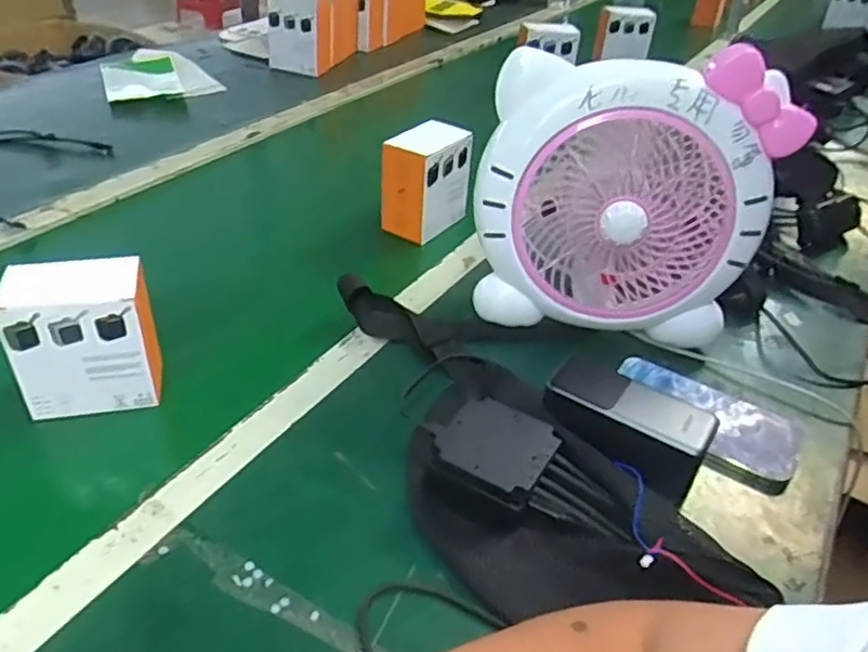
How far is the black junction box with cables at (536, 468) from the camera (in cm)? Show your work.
Edge pixels: (417, 428), (631, 535)
Actual size across the line of sight ≈ 17.4 cm
Apparent size = √((631 − 417)² + (535 − 428)²) = 239 px
Focal length ≈ 690 px
Distance = focal length × actual size / apparent size = 690 × 17.4 / 239 = 50.2 cm
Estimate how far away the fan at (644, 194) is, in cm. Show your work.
Edge pixels: (488, 140), (810, 140)
Actual size across the line of sight ≈ 29.5 cm
Apparent size = 810 − 488 = 322 px
Distance = focal length × actual size / apparent size = 690 × 29.5 / 322 = 63.2 cm
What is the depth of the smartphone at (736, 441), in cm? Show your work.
Edge pixels: (617, 370), (799, 454)
Actual size across the line of sight ≈ 17.4 cm
Apparent size = √((799 − 617)² + (454 − 370)²) = 200 px
Distance = focal length × actual size / apparent size = 690 × 17.4 / 200 = 60.0 cm
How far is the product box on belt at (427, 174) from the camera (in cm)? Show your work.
Edge pixels: (427, 121), (426, 243)
Actual size across the line of sight ≈ 14.7 cm
Apparent size = √((427 − 426)² + (243 − 121)²) = 122 px
Distance = focal length × actual size / apparent size = 690 × 14.7 / 122 = 83.1 cm
